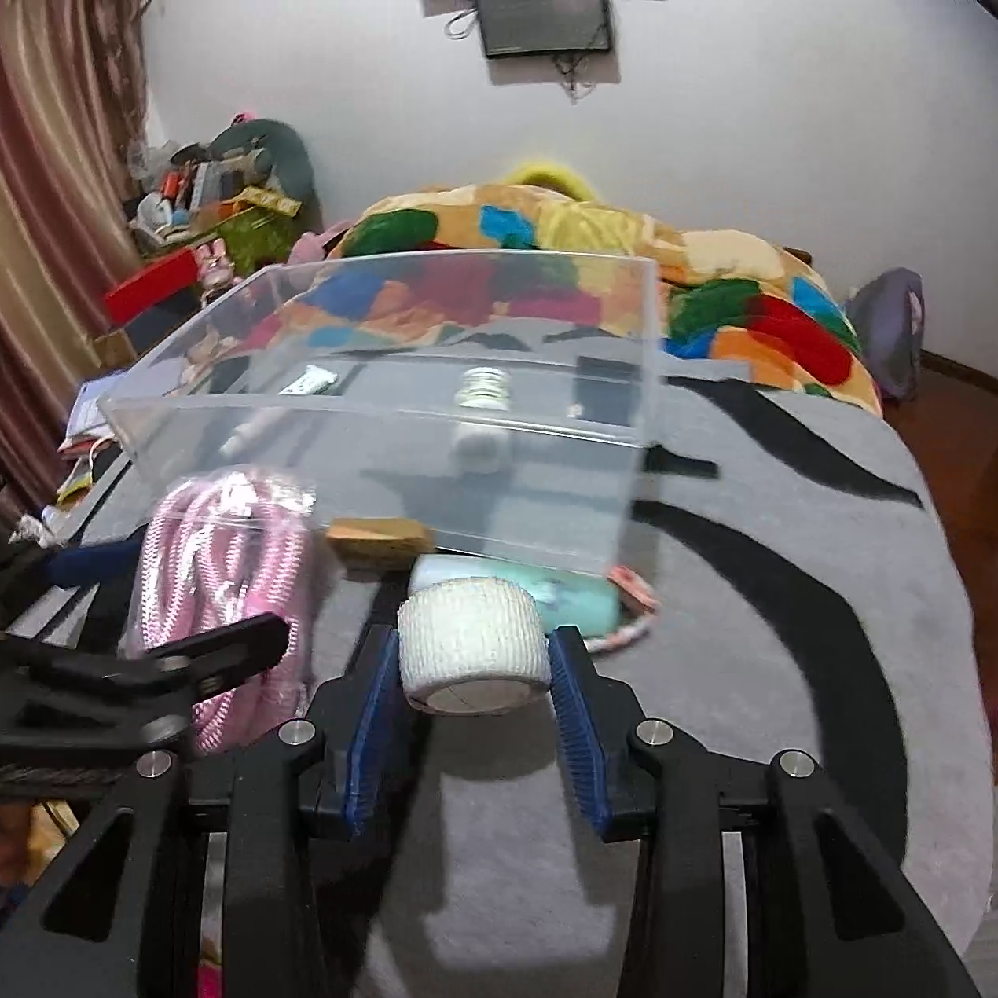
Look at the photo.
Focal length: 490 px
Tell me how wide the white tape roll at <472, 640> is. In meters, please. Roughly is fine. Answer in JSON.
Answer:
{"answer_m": 0.03}
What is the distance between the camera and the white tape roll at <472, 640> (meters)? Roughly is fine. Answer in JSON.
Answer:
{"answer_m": 0.11}
